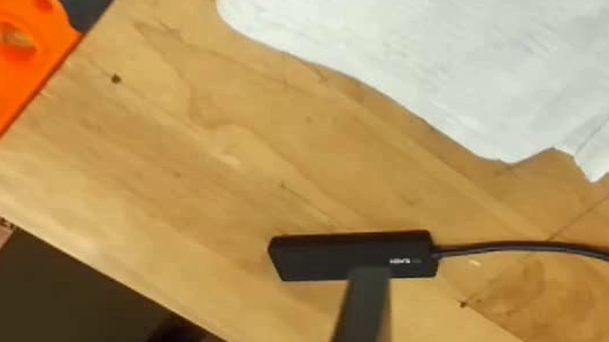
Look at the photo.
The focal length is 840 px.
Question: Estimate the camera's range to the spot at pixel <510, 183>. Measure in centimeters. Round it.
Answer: 42 centimetres

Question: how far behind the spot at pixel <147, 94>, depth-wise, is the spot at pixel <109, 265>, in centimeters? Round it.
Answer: 10 centimetres

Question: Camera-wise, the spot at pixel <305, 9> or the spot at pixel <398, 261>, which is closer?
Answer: The spot at pixel <305, 9>

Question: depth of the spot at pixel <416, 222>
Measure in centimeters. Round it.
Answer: 45 centimetres

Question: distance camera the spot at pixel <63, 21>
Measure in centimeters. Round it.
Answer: 41 centimetres

